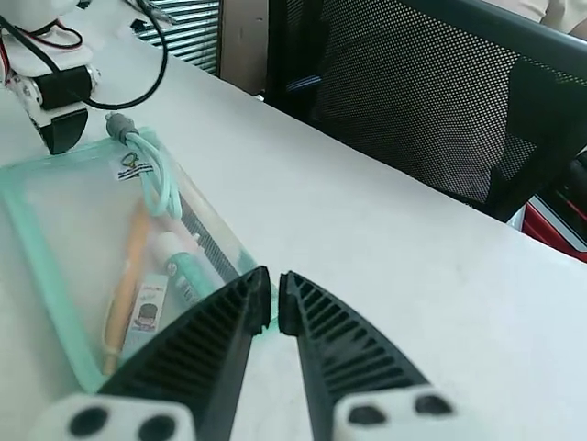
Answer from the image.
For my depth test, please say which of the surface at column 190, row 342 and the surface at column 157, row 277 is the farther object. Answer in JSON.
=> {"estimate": "surface at column 157, row 277"}
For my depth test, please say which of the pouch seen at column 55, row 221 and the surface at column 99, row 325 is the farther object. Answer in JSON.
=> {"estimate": "pouch seen at column 55, row 221"}
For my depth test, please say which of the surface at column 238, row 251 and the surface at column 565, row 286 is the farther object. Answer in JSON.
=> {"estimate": "surface at column 565, row 286"}
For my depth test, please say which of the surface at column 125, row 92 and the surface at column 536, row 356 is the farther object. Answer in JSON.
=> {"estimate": "surface at column 125, row 92"}
